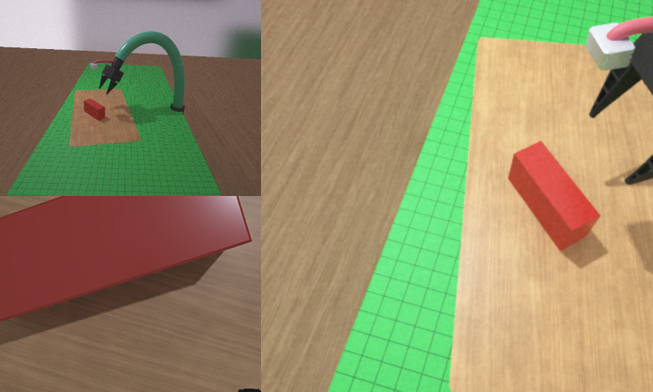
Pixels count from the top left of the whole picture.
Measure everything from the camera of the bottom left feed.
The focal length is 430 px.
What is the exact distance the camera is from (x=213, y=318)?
0.880 feet

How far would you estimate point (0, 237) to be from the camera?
0.199 meters

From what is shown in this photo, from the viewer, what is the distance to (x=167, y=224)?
0.195 m

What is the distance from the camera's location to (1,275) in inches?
7.86

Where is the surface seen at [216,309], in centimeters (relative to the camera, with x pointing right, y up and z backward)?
(5.3, -1.0, -26.8)

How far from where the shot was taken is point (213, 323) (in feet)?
0.880

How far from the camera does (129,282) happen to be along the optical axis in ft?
0.884

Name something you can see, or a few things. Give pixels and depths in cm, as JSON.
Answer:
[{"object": "block", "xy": [92, 241], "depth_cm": 19.7}]

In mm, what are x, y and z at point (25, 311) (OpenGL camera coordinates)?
(-50, -8, -200)

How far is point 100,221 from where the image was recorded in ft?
0.645

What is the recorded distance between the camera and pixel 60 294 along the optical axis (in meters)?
0.199
